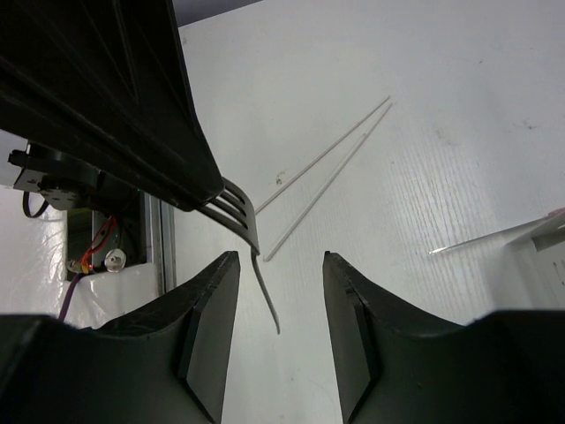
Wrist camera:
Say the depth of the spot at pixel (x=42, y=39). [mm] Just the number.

74

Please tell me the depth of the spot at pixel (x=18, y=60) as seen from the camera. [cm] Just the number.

7.7

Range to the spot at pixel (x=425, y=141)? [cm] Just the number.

38.5

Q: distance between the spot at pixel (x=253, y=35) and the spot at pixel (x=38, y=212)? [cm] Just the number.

38.8

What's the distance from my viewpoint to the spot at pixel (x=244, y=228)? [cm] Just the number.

13.1

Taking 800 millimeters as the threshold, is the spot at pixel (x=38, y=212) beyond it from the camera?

No.

